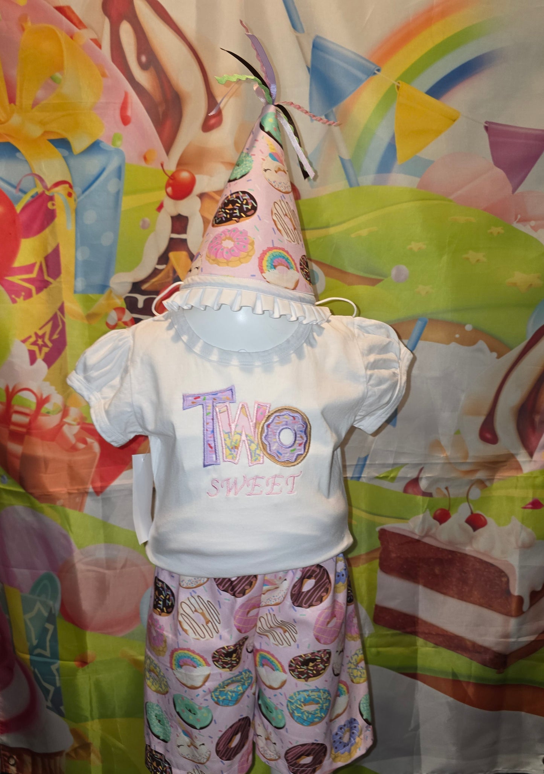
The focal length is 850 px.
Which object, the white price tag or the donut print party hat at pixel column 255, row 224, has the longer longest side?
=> the donut print party hat
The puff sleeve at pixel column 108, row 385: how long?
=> 13.5 centimetres
